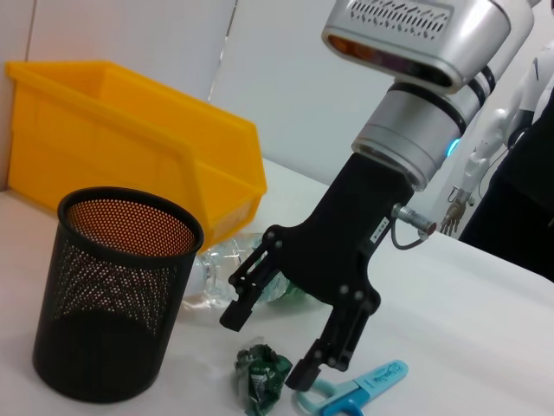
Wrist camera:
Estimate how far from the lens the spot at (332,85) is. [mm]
From the viewpoint of this photo, the spot at (332,85) is 802 mm away.
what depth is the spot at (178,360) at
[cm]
Along the camera's viewing axis, the spot at (178,360) is 36.7 cm out.
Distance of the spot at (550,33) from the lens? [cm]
In this image, the depth of the spot at (550,33) is roughly 196.3 cm.
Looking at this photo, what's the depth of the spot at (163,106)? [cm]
In camera coordinates, the spot at (163,106) has a depth of 55.6 cm.
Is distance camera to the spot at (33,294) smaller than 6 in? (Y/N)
N.
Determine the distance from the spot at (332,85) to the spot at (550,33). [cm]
The straight-line distance between the spot at (332,85) and the spot at (550,33) is 156.4 cm.
